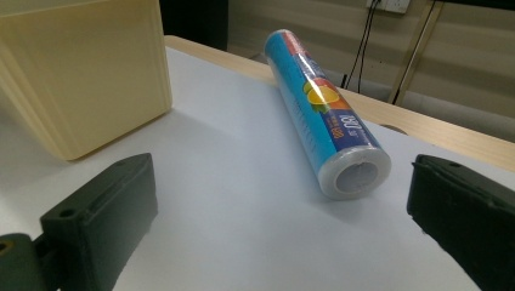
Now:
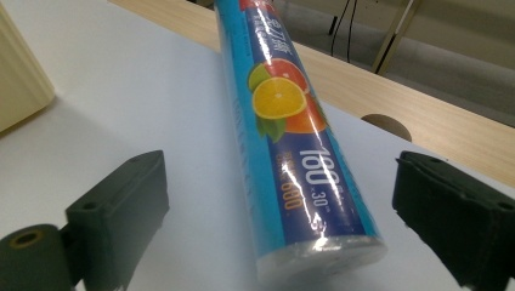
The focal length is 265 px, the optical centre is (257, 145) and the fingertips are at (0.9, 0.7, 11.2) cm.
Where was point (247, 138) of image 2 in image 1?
[306, 116]
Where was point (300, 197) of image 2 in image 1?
[342, 132]
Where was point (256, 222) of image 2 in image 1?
[317, 150]
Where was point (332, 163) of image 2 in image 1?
[356, 121]
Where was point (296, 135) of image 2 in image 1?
[336, 109]
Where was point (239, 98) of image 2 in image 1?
[297, 99]
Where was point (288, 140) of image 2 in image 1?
[332, 111]
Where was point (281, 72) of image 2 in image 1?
[322, 84]
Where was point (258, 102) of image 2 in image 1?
[311, 97]
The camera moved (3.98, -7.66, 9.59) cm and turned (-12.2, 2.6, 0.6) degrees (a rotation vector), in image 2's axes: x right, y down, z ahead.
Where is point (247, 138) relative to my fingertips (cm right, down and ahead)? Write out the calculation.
In image 1: (306, 116)
Lens distortion: small
Corrected for the turn = (306, 116) rotated by (12.2, -2.6, -0.6) degrees = (295, 57)
Parallax in y = 57 - 138 = -81 px
Pixels from centre = 57 - 145 = -88 px
Depth = (focal length * move down - pixels from centre * move ahead) / parallax = (265 * (-7.66) - (-88) * 9.59) / (-81) = (-2029.9 - (-843.92)) / (-81) = -1185.98 / (-81) = 14.6 cm
Right of the camera = (x - centre x) * depth / focal length = (247 - 257) * 14.6 / 265 = -0.6 cm
Down from the camera = (y - centre y) * depth / focal length = (138 - 145) * 14.6 / 265 = -0.4 cm
From the fingertips = (right, down, depth) - fingertips = (-0.6, -0.4, 14.6) - (0.9, 0.7, 11.2) = (-1.5, -1.1, 3.4) cm
Is that point where the fingertips would close? no
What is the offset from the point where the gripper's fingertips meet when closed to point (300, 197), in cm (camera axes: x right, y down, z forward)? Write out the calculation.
In image 1: (342, 132)
Lens distortion: small
Corrected for the turn = (342, 132) rotated by (12.2, -2.6, -0.6) degrees = (331, 74)
Parallax in y = 74 - 197 = -123 px
Pixels from centre = 74 - 145 = -71 px
Depth = (focal length * move down - pixels from centre * move ahead) / parallax = (265 * (-7.66) - (-71) * 9.59) / (-123) = (-2029.9 - (-680.89)) / (-123) = -1349.01 / (-123) = 11.0 cm
Right of the camera = (x - centre x) * depth / focal length = (300 - 257) * 11.0 / 265 = 1.8 cm
Down from the camera = (y - centre y) * depth / focal length = (197 - 145) * 11.0 / 265 = 2.2 cm
From the fingertips = (right, down, depth) - fingertips = (1.8, 2.2, 11.0) - (0.9, 0.7, 11.2) = (0.9, 1.5, -0.2) cm
Is that point where the fingertips would close? maybe
